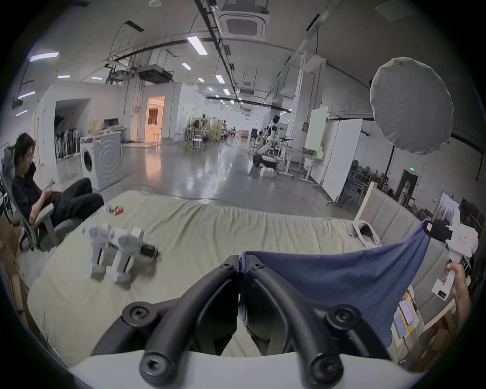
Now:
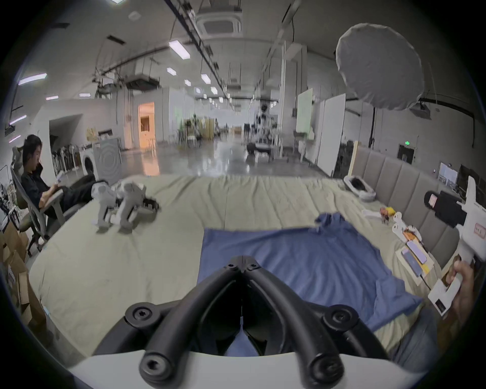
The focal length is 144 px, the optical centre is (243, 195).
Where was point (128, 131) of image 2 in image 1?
[135, 122]
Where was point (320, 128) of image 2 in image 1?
[330, 148]
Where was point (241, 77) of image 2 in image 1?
[255, 81]
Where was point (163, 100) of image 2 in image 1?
[173, 95]
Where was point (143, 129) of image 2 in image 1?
[150, 122]
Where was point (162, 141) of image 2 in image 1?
[168, 138]
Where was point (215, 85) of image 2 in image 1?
[228, 86]
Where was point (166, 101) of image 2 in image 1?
[177, 96]
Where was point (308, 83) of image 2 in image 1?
[323, 97]
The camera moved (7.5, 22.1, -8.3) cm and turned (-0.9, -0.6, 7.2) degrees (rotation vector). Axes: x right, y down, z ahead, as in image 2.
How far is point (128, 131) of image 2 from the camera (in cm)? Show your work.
In image 1: (135, 122)
Lens distortion: too large to triangulate
Depth by eye ≈ 491.5 cm
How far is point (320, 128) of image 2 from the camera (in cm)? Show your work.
In image 1: (330, 148)
Lens distortion: too large to triangulate
Depth by eye ≈ 305.0 cm
